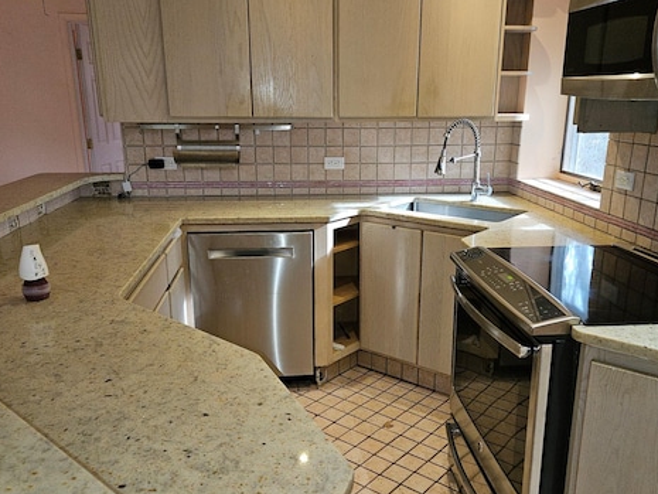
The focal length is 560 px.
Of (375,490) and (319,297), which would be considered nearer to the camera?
(375,490)

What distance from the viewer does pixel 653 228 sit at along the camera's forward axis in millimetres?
2023

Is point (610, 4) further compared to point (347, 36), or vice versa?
point (347, 36)

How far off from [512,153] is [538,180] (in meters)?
0.23

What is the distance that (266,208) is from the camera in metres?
2.86

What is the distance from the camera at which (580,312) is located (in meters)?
1.46

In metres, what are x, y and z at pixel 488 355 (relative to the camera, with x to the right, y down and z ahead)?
(0.51, 0.35, 1.77)

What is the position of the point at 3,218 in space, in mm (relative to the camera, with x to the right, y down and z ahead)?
(-1166, -100, 2035)

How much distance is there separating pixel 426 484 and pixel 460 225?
111 cm

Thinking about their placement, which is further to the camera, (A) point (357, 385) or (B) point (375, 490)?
(A) point (357, 385)

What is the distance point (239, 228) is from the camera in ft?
8.85

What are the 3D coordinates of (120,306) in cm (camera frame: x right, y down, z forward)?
(-55, 16, 150)

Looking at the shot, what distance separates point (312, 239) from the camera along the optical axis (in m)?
2.72

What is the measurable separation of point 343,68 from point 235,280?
1175 millimetres

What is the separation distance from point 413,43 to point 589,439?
2051 millimetres

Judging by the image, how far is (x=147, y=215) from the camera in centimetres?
269

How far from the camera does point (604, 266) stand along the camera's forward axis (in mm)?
1843

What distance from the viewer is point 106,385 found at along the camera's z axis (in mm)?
1065

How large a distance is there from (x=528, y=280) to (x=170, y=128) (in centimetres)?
214

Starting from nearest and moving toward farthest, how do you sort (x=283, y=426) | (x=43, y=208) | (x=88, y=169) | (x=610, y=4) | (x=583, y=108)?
1. (x=283, y=426)
2. (x=610, y=4)
3. (x=583, y=108)
4. (x=43, y=208)
5. (x=88, y=169)

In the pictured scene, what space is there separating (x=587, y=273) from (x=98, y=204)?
93.6 inches

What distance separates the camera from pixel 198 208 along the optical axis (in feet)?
9.39

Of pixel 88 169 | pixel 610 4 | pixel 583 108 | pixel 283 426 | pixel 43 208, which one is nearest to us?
pixel 283 426
